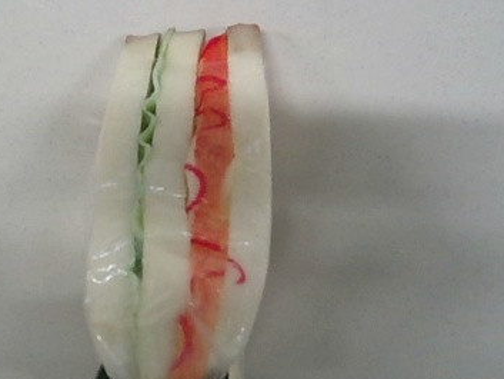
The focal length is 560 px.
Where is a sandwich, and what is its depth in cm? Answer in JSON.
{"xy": [180, 226], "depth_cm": 13.6}
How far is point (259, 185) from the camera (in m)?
0.14
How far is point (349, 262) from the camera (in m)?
0.21
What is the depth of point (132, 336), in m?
0.13
